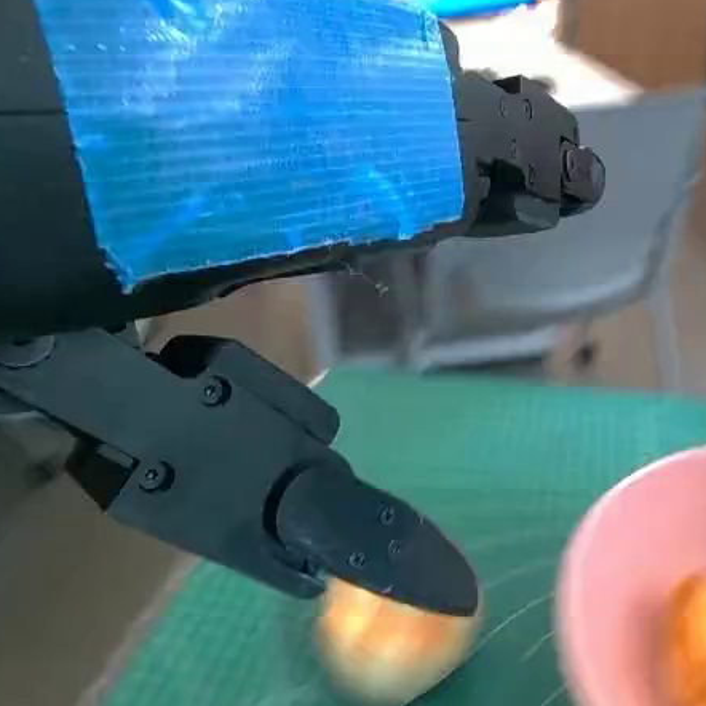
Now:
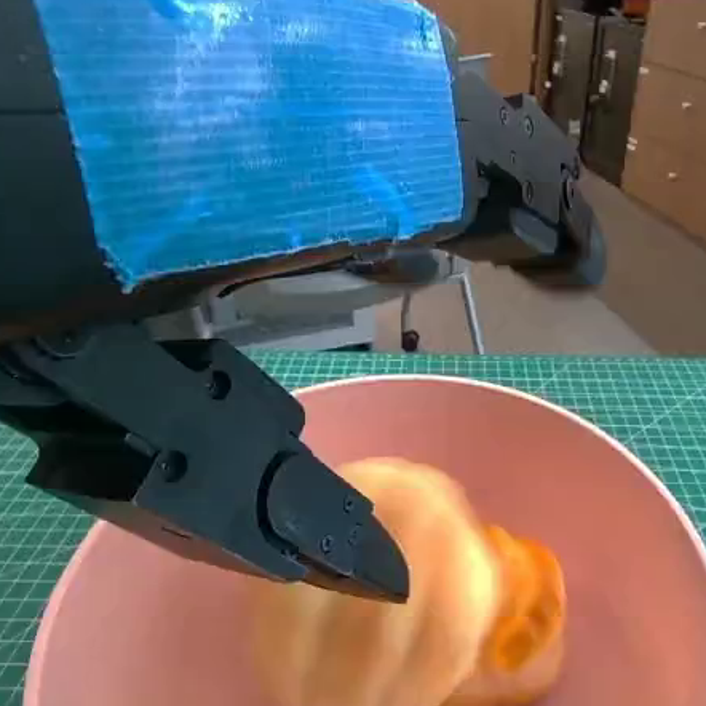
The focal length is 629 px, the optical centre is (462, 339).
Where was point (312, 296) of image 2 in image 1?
[519, 324]
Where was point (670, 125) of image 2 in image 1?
out of view
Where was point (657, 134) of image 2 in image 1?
out of view
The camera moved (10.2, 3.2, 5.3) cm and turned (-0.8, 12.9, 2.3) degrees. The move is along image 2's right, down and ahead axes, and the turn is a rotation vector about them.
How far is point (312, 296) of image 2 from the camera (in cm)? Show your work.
Match in image 1: (519, 324)
Lens distortion: small
Without the rotation = (519, 324) rotated by (0.8, -12.9, -2.3) degrees = (376, 316)
Parallax in x = 376 - 312 = 64 px
Pixels from centre = 376 - 462 = -86 px
Depth = (focal length * move right - pixels from centre * move ahead) / parallax = (629 * 10.2 - (-86) * 5.3) / 64 = (6415.8 - (-455.8)) / 64 = 6871.6 / 64 = 107.4 cm
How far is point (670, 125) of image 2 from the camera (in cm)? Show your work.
Match in image 1: out of view, so can't triangulate
Depth by eye: about 238.7 cm
